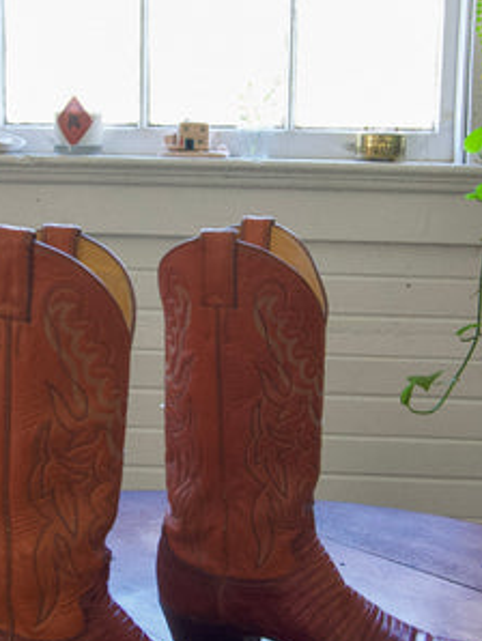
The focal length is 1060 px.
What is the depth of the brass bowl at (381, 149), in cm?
237.1
